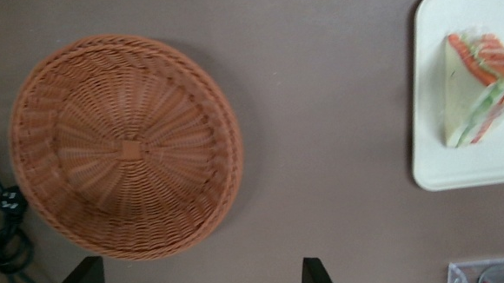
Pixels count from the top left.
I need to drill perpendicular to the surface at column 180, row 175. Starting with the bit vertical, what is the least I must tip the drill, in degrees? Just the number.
2
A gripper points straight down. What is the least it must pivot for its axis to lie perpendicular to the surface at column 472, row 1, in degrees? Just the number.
1
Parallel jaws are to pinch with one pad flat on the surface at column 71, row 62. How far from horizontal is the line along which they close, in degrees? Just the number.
32
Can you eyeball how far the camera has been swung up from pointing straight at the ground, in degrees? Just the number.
14
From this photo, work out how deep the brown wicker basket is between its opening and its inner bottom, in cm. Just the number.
4.3
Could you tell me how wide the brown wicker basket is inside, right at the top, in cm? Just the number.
27.6
